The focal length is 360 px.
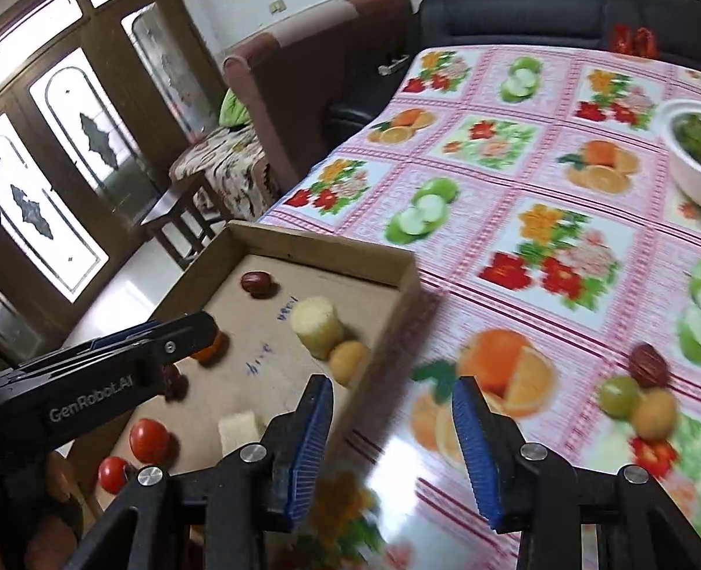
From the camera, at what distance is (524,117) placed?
33.8cm

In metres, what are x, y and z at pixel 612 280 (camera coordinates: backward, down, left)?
(-0.193, -0.004, -0.173)

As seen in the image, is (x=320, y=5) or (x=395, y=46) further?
(x=320, y=5)

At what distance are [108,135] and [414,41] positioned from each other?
95.73 inches

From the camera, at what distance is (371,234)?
1.031ft

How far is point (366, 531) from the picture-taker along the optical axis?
16.0 centimetres

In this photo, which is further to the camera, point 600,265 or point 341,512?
point 600,265

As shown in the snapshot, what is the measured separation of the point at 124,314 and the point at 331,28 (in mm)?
2124

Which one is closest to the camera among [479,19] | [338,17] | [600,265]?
[600,265]

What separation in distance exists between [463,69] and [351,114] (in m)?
0.903

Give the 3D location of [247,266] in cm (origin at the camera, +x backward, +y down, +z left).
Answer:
(-34.0, -1.8, 10.1)

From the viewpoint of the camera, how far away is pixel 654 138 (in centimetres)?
24.5

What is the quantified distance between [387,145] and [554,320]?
0.286m

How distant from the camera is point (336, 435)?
18.1 cm

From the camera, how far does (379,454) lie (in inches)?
7.39

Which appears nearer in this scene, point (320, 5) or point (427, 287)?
point (427, 287)

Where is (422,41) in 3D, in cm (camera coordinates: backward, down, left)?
(-130.0, -108.3, -28.4)

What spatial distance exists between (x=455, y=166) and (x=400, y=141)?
0.311 feet

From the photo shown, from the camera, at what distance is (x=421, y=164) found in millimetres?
349

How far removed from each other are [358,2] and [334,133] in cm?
66.4

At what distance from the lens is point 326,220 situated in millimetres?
348

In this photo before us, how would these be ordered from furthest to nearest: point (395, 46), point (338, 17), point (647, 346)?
point (395, 46), point (338, 17), point (647, 346)

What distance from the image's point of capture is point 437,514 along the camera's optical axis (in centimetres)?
15.3
